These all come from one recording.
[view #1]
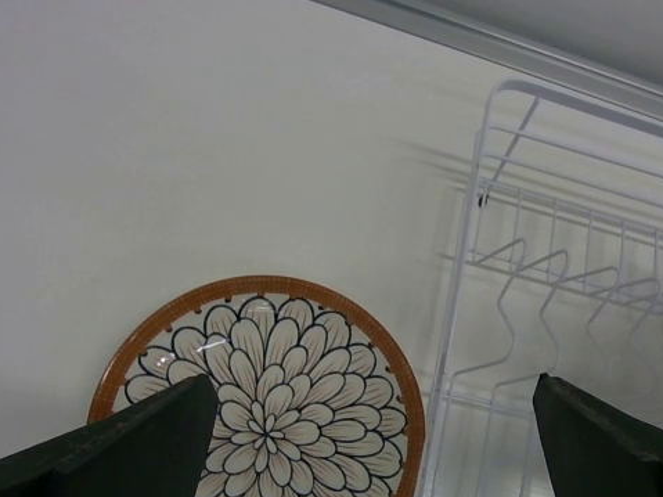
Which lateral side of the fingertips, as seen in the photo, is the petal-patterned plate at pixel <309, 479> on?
Left.
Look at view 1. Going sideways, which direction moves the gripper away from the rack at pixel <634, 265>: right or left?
Left.
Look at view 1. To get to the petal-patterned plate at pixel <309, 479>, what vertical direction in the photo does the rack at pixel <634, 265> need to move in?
Down.
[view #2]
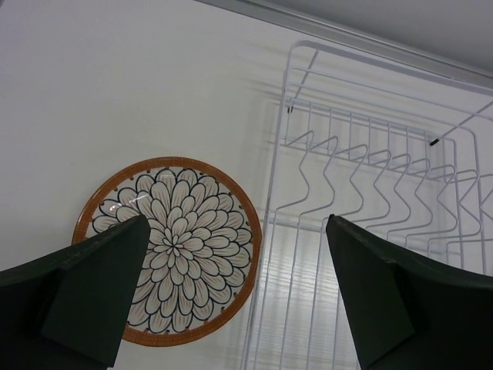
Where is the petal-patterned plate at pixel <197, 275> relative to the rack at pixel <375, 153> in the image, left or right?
Left.
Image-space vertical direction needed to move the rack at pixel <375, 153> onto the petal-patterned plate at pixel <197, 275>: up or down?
Down.
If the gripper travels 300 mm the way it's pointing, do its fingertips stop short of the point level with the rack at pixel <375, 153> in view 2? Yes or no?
No.
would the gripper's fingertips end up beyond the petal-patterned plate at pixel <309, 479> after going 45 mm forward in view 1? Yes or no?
No.
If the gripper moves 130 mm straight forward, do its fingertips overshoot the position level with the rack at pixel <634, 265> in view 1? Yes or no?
No.
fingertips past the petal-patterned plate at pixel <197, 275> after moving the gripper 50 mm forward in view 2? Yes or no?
No.
